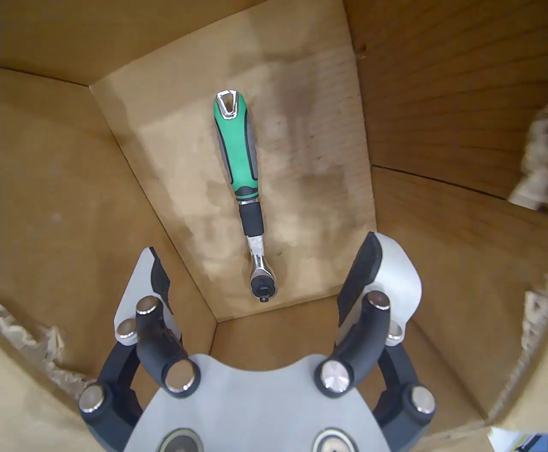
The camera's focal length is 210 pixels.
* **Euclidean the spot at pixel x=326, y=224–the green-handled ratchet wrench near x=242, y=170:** 11 centimeters
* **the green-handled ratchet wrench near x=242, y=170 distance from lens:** 18 centimeters
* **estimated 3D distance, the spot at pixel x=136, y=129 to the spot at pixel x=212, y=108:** 7 centimeters
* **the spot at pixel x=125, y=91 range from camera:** 17 centimeters
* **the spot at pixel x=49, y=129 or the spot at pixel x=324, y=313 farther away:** the spot at pixel x=324, y=313
